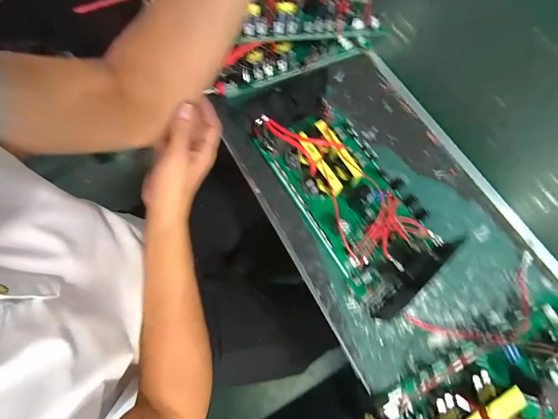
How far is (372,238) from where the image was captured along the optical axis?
0.36 m

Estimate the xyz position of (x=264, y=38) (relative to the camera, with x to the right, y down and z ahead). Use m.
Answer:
(-0.021, -0.240, 0.403)

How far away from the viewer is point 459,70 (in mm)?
825

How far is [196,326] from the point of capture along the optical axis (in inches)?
12.47

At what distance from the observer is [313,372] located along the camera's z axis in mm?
1015

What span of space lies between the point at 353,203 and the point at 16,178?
346 mm

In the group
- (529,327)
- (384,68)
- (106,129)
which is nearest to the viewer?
(106,129)

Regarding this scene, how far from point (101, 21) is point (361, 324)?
1.08 metres

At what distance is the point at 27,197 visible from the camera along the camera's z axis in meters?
0.23

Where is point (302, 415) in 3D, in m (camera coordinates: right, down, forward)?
(0.077, 0.676, 0.942)

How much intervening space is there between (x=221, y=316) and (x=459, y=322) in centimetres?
34.7

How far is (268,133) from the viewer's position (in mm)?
386

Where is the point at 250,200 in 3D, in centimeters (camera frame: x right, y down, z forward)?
(-5.7, -1.7, 57.8)

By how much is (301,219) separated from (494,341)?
0.26m

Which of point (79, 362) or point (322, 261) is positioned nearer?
point (79, 362)

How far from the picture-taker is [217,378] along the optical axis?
1.659 ft

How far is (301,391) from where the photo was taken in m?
0.98

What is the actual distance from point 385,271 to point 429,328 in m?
0.08

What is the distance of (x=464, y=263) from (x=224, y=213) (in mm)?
416

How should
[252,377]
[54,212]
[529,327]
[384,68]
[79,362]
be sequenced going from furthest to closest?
1. [252,377]
2. [384,68]
3. [529,327]
4. [54,212]
5. [79,362]

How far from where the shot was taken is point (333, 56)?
1.551ft

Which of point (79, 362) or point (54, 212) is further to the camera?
point (54, 212)
